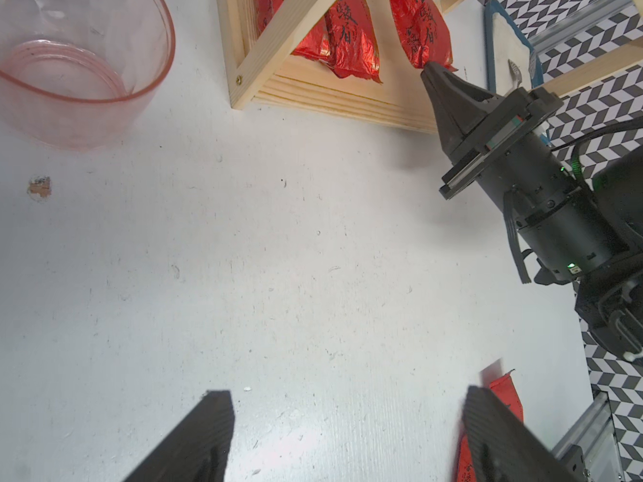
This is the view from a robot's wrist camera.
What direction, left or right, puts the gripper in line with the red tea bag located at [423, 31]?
right
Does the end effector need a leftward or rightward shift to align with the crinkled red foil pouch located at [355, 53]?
right
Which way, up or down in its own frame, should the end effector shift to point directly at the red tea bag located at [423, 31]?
up
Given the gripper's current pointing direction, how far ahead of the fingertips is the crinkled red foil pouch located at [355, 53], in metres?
0.249
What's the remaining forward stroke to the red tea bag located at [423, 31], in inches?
10.9
